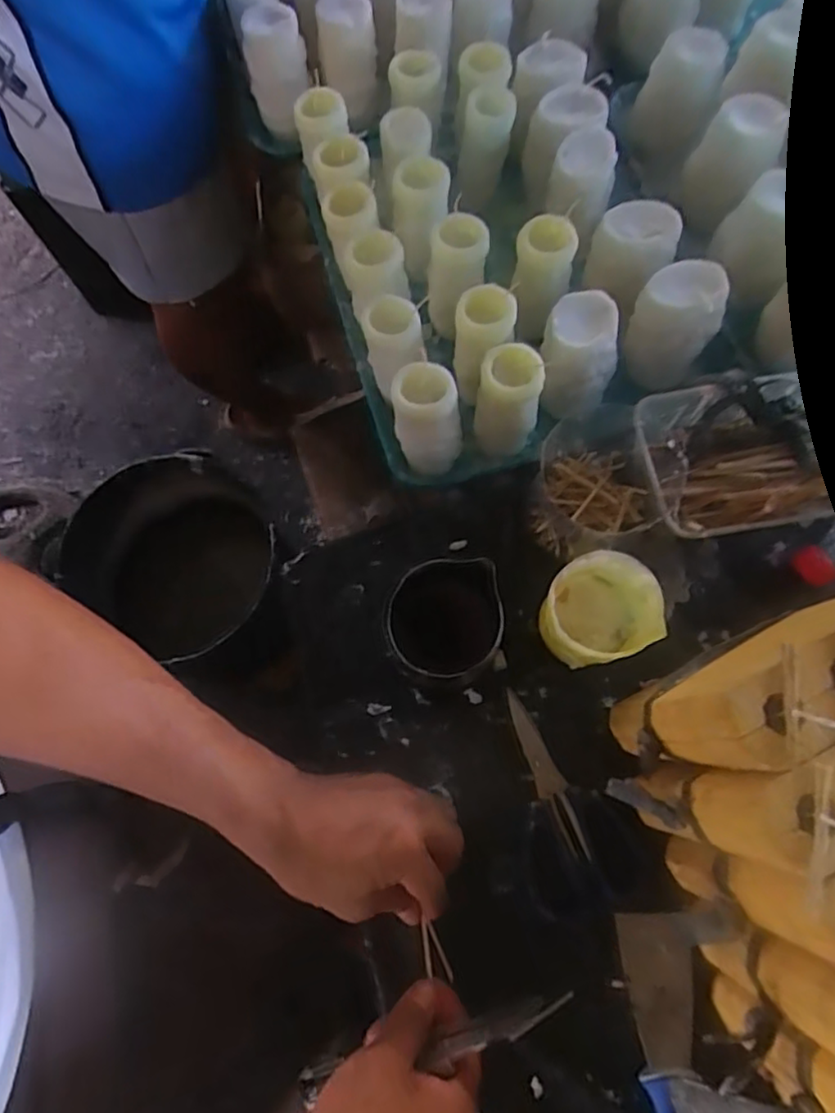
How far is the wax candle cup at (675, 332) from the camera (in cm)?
57.9
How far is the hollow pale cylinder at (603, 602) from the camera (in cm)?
48.1
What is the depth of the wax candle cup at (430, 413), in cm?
56.6
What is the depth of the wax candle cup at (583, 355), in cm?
59.3
